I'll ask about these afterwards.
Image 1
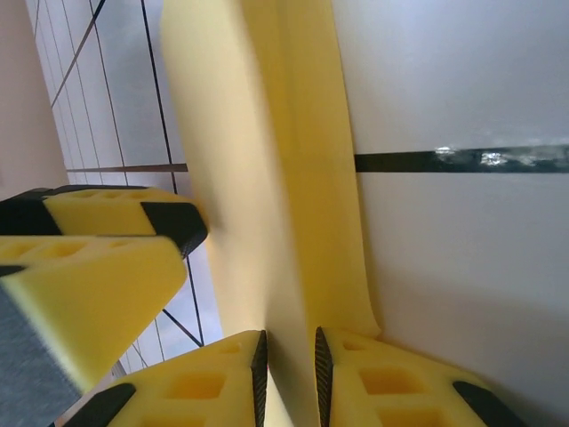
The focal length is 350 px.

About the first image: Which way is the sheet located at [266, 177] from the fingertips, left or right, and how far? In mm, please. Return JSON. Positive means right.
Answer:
{"right_mm": -7}
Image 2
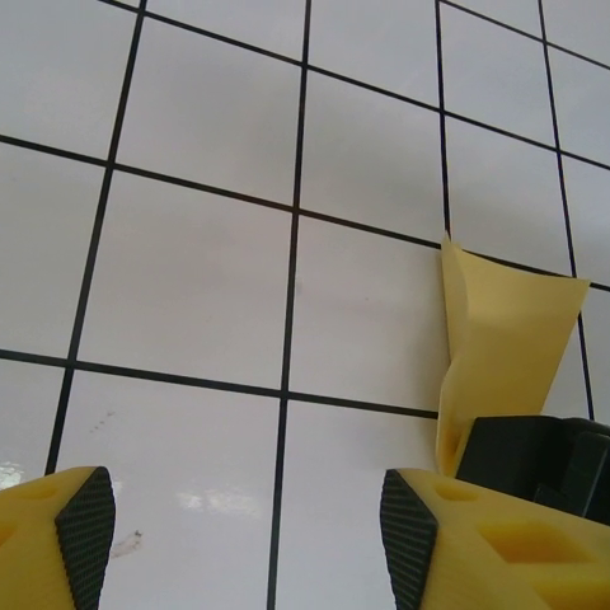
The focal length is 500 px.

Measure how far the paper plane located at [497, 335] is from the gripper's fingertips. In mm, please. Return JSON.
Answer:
{"answer_mm": 243}
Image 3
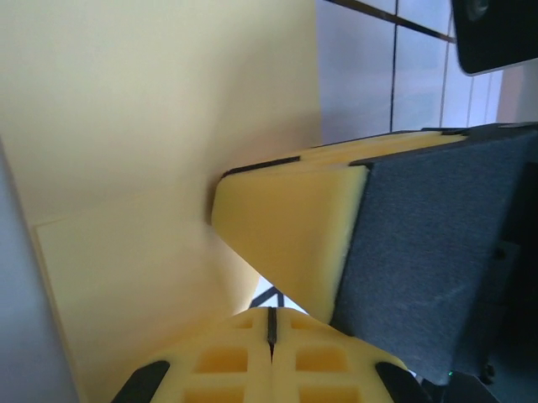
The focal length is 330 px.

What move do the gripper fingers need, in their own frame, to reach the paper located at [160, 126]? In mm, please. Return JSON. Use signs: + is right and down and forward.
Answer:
{"right_mm": -26, "down_mm": -54, "forward_mm": 7}
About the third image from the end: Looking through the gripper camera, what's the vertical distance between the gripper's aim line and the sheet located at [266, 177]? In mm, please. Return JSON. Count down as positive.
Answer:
{"down_mm": -42}
